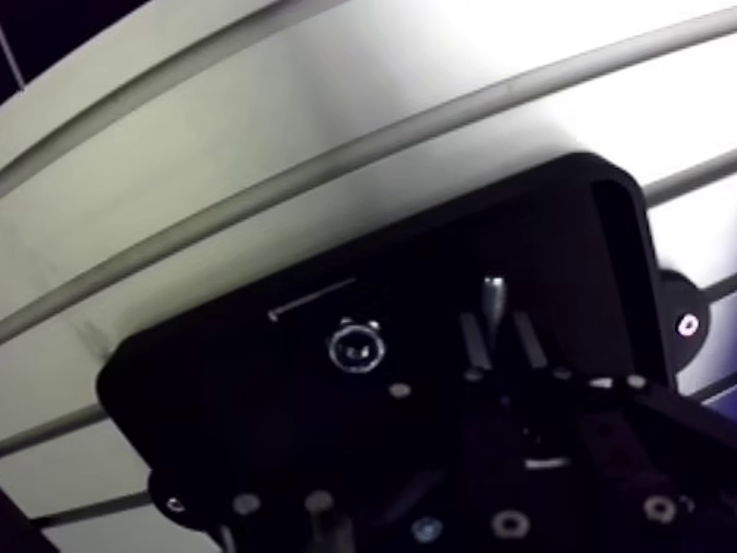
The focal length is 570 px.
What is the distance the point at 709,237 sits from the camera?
18.2 cm

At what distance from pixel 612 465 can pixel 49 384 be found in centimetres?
21.6

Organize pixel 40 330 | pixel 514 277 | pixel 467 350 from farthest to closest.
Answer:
1. pixel 40 330
2. pixel 514 277
3. pixel 467 350

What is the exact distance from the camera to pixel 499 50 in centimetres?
15.9

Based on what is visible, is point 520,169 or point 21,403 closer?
point 520,169

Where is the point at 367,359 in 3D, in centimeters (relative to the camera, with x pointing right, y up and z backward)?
(-0.1, -2.7, -18.5)

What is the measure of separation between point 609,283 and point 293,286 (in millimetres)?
104

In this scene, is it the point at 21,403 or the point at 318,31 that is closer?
the point at 318,31

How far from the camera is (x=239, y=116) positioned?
0.168 meters

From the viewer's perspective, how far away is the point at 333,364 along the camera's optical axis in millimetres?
189

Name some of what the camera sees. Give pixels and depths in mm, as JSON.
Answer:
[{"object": "mounting lug", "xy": [680, 316], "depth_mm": 184}]

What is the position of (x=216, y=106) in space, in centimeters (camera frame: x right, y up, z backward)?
(-4.7, 5.3, -16.6)

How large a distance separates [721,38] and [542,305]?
0.114m

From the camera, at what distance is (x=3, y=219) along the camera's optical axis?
181 mm

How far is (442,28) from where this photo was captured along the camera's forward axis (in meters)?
0.157

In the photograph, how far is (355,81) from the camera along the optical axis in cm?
16.3

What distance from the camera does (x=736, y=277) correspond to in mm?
194
